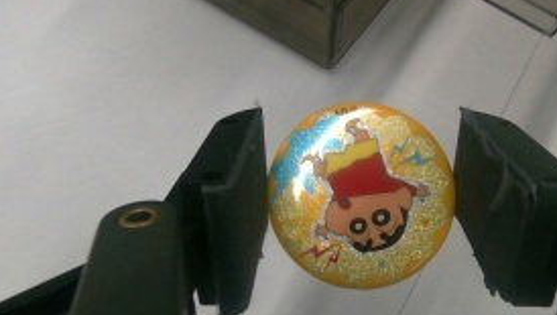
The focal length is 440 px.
What's the z-distance of the spot at (462,13) from the camera? 20.9 centimetres
Depth of the spot at (238,220) from the viewer? 7.9 centimetres
From the camera, how far is the spot at (11,129)? 19.6 centimetres
